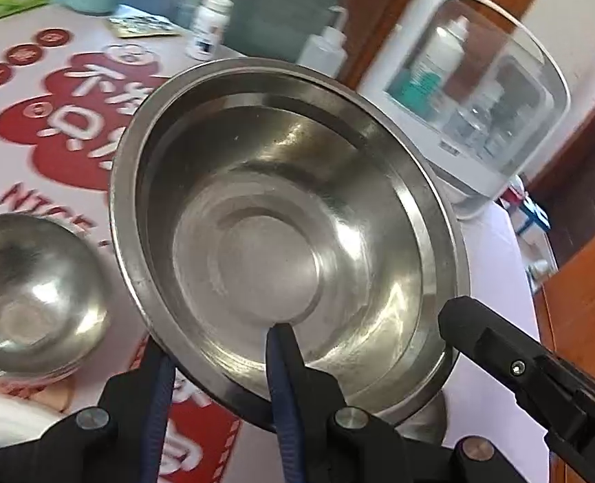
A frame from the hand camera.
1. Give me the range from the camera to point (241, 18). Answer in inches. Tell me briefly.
The range from the camera to point (241, 18) is 26.8 inches.
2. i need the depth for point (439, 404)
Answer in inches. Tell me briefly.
The photo places point (439, 404) at a depth of 13.3 inches.
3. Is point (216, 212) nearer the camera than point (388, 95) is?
Yep
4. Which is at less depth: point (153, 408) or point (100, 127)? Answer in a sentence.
Between point (153, 408) and point (100, 127), the one closer to the camera is point (153, 408).
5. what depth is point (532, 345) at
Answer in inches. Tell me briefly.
Looking through the camera, point (532, 345) is about 5.3 inches away.
